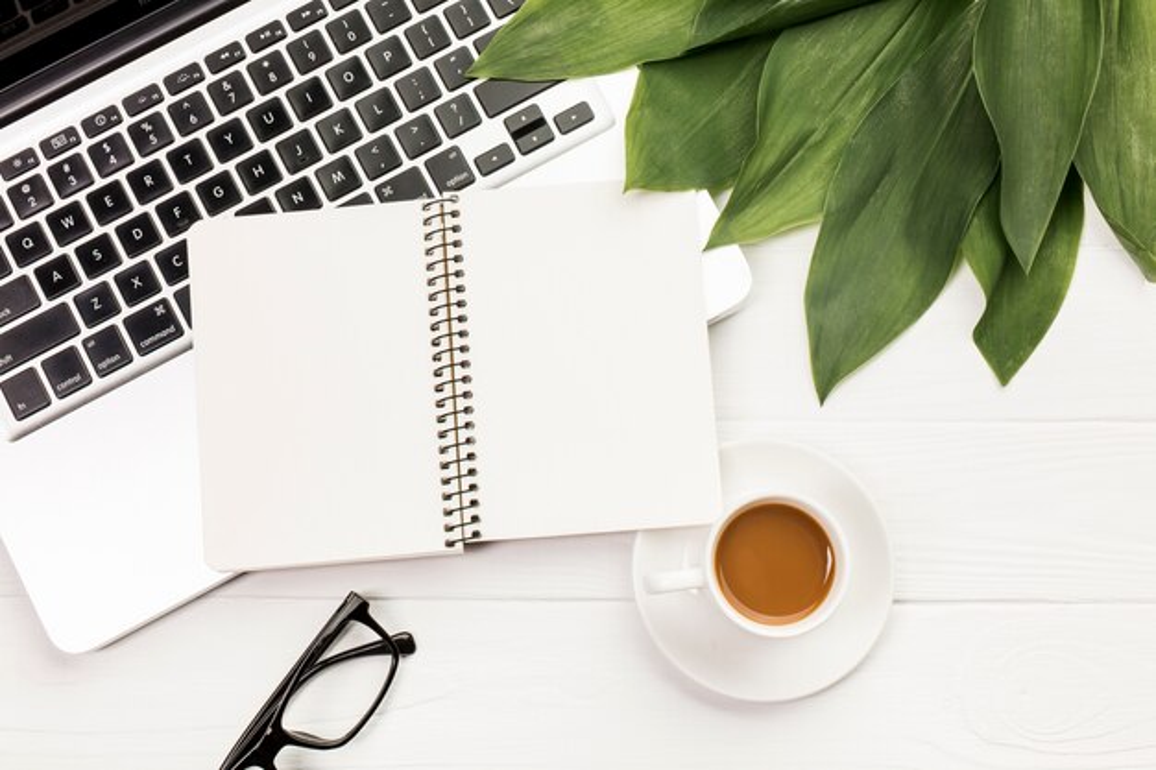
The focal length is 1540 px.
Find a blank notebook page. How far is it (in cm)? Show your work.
Location: (316, 386)
Endpoints: (309, 213), (320, 560)
Size in pixels = √((320 - 309)² + (560 - 213)²) = 347 px
Actual size ≈ 14.4 cm
Distance from the camera = focal length · actual size / size in pixels = 1540 · 14.4 / 347 = 63.9 cm
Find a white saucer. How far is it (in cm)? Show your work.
Location: (748, 650)
Endpoints: (698, 682), (850, 477)
Size in pixels = √((850 - 698)² + (682 - 477)²) = 255 px
Actual size ≈ 11.0 cm
Distance from the camera = focal length · actual size / size in pixels = 1540 · 11.0 / 255 = 66.4 cm
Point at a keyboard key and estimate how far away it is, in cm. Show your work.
Location: (506, 93)
Endpoints: (479, 98), (556, 84)
Size in pixels = √((556 - 479)² + (98 - 84)²) = 78 px
Actual size ≈ 3.3 cm
Distance from the camera = focal length · actual size / size in pixels = 1540 · 3.3 / 78 = 65.2 cm
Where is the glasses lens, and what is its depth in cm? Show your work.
Location: (340, 685)
Endpoints: (298, 737), (381, 637)
Size in pixels = √((381 - 298)² + (737 - 637)²) = 130 px
Actual size ≈ 5.7 cm
Distance from the camera = focal length · actual size / size in pixels = 1540 · 5.7 / 130 = 67.5 cm
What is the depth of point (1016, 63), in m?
0.58
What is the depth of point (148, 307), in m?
0.64
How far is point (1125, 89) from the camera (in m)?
0.59
